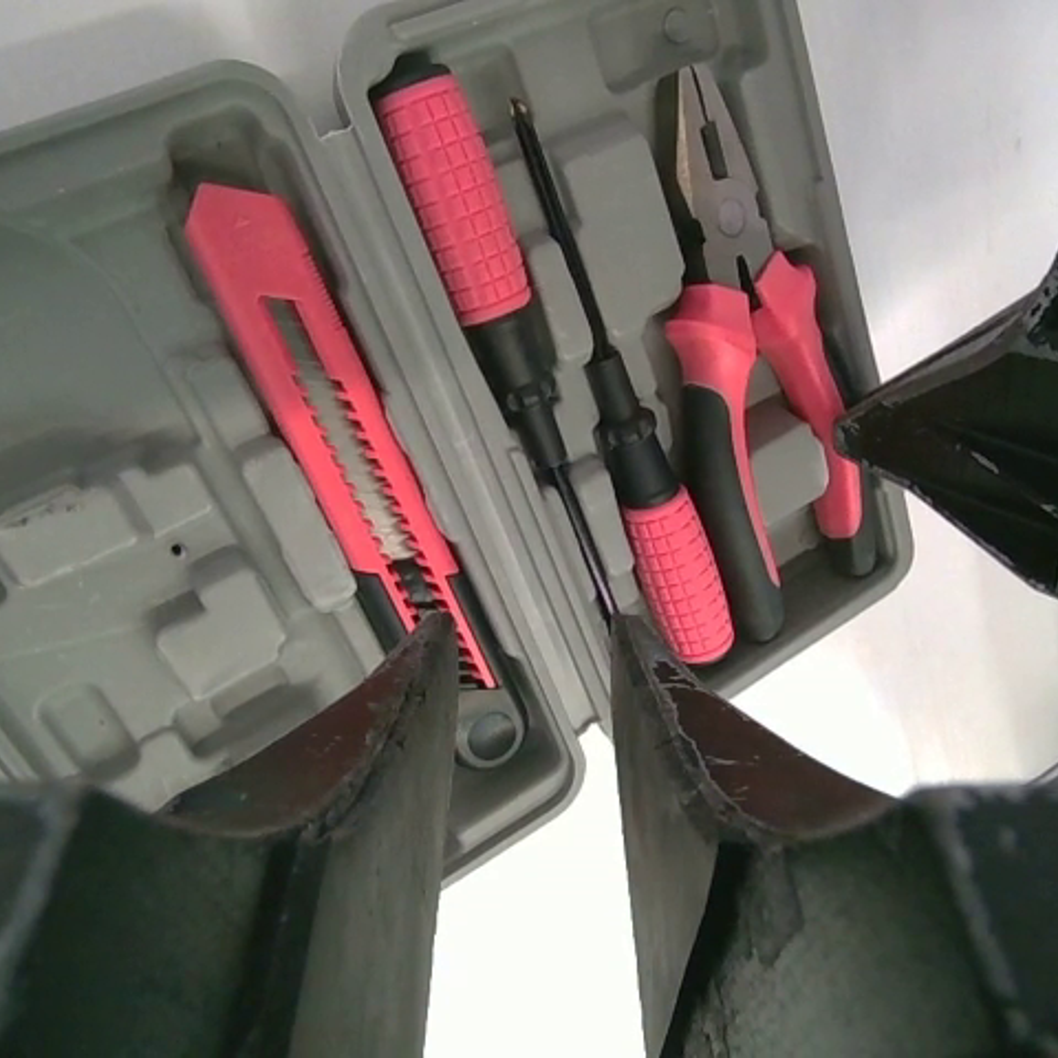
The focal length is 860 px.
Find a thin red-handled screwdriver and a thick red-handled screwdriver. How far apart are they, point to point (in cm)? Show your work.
Thin red-handled screwdriver: at (677, 571), depth ≈ 24.1 cm
Thick red-handled screwdriver: at (441, 159), depth ≈ 18.9 cm
Offset in the image plane ≈ 11.1 cm
Depth offset = 24.1 - 18.9 = 5.2 cm
Total distance = sqrt(offset in the image plane^2 + depth offset^2) = sqrt(11.1^2 + 5.2^2) = 12.3 cm
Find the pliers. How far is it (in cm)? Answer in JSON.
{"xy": [746, 303], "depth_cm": 22.9}
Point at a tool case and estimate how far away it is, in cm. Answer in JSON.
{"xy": [100, 585], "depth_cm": 19.3}
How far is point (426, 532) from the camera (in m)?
0.213
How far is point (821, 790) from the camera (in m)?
0.075
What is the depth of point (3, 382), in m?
0.181
